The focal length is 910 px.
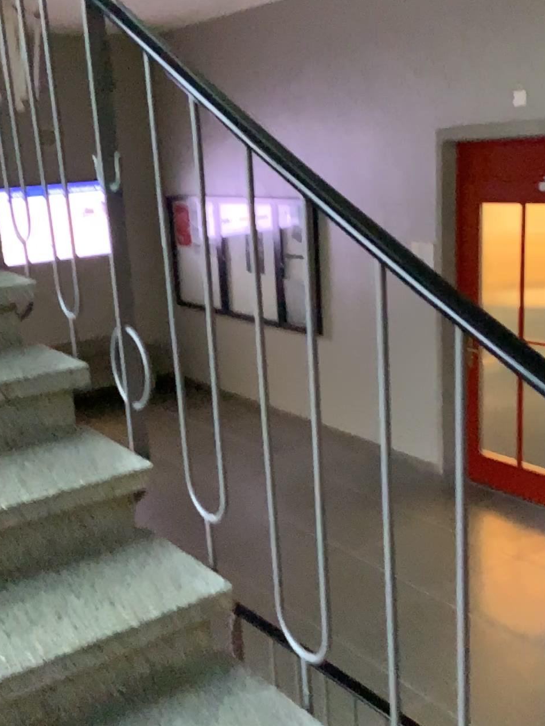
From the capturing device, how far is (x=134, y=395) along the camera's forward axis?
6.33ft

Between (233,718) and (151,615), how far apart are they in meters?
0.22

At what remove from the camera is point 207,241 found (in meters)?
1.57

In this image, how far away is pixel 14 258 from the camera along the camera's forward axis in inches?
81.8

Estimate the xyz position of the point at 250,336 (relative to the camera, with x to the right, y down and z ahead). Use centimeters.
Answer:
(-4, -4, 152)

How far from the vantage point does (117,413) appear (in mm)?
2130

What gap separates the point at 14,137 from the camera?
230cm

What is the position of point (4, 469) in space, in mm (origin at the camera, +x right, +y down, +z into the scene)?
(-563, 224, 1905)

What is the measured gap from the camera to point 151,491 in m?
1.98

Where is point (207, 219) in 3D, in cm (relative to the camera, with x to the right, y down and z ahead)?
(-11, -24, 156)

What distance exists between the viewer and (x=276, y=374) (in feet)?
4.91

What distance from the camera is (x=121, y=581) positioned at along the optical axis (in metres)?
1.74

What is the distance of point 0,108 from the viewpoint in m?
2.34
